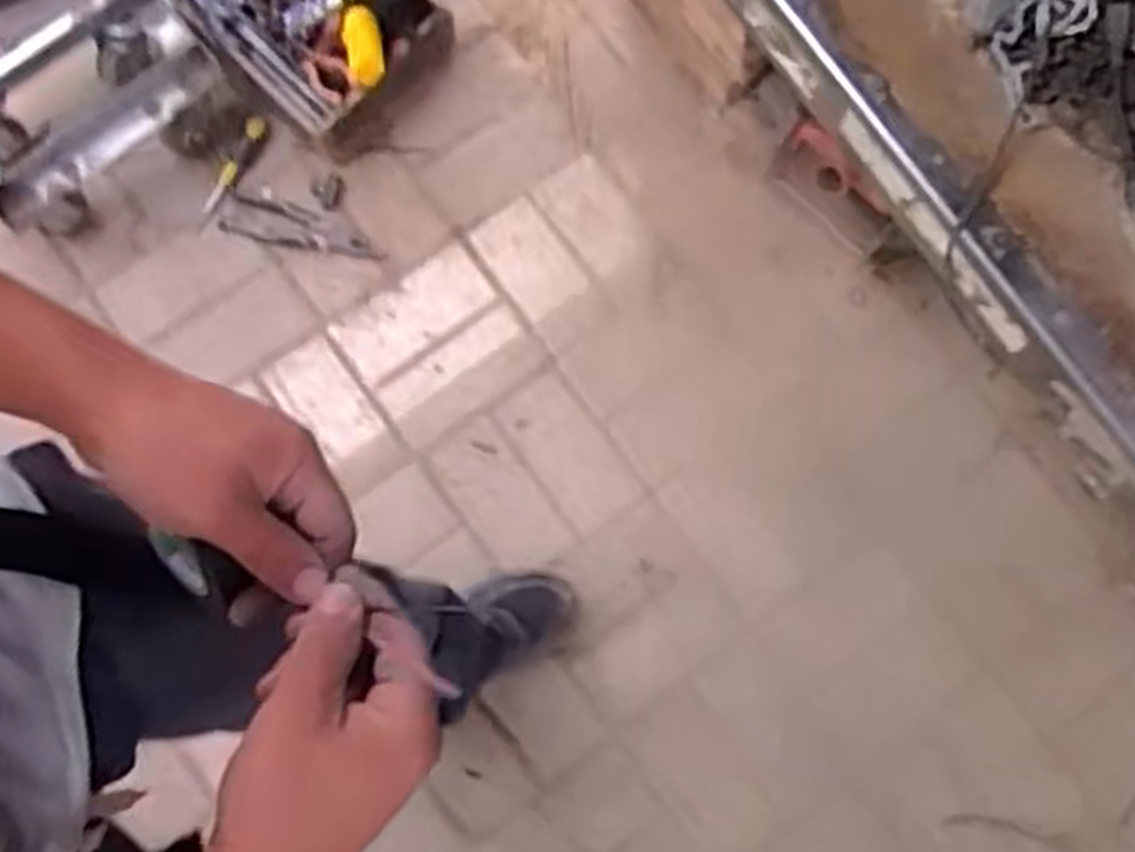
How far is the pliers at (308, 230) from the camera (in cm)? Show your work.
Opposite edges: (216, 222), (381, 254)
Actual size parallel to the image plane ≈ 20.6 cm
Size in the image = sqrt((381 - 216)^2 + (254 - 222)^2) = 168 px
Focal length ≈ 1180 px
Depth = focal length * actual size / size in the image = 1180 * 20.6 / 168 = 144.7 cm
